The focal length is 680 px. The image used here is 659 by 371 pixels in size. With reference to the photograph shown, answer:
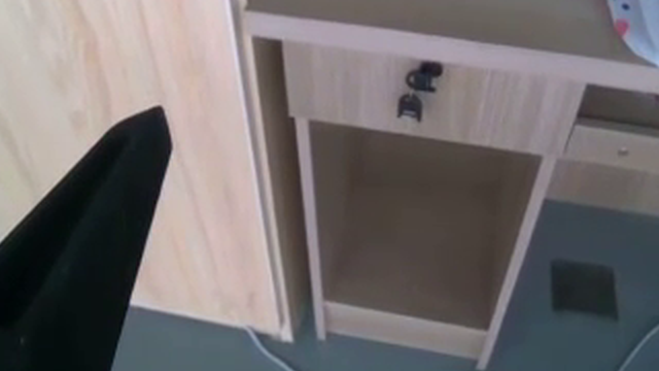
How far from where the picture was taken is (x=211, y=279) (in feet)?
2.978

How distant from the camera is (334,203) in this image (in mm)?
897

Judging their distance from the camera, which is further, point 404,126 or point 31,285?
point 404,126

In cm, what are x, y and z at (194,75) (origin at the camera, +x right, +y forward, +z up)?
(-12.6, 63.3, 10.3)

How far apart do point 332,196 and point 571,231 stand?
489 millimetres

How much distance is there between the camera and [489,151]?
1088mm

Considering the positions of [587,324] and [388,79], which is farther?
[587,324]

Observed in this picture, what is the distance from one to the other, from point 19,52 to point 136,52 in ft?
0.410

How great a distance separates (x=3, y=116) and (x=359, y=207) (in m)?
0.515

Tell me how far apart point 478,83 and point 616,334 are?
642 millimetres

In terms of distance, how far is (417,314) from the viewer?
95.8 cm

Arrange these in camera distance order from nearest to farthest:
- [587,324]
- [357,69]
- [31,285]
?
[31,285], [357,69], [587,324]

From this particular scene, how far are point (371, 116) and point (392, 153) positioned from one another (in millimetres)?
458

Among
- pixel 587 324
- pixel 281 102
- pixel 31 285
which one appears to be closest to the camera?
pixel 31 285

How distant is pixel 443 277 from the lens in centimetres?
98.5

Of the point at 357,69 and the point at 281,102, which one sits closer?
the point at 357,69

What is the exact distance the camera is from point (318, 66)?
606 millimetres

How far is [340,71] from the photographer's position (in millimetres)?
604

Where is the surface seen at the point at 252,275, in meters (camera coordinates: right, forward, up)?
(-0.099, 0.884, -0.116)

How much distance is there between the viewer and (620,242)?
1133 millimetres

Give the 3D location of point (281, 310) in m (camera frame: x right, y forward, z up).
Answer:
(-0.067, 0.958, -0.174)

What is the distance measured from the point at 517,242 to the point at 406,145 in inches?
14.40

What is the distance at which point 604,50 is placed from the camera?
0.536 metres
